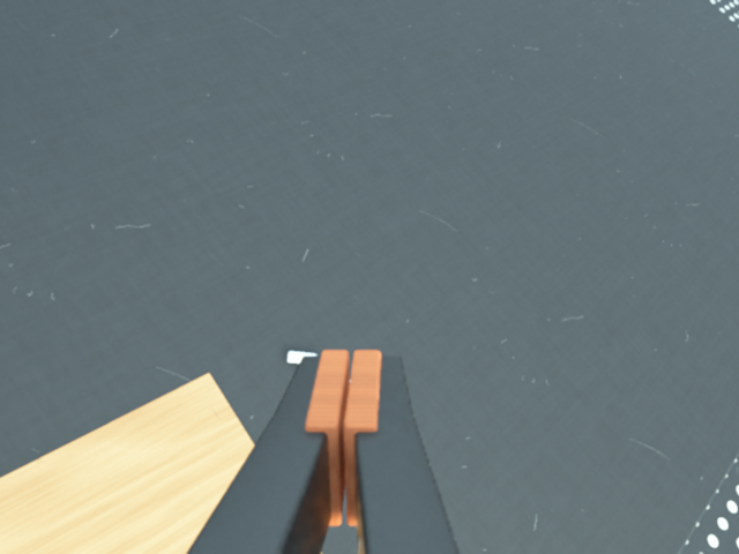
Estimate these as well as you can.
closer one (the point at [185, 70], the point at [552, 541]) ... The point at [552, 541]
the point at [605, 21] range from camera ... 66.2 centimeters
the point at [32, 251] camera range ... 34.4 centimeters
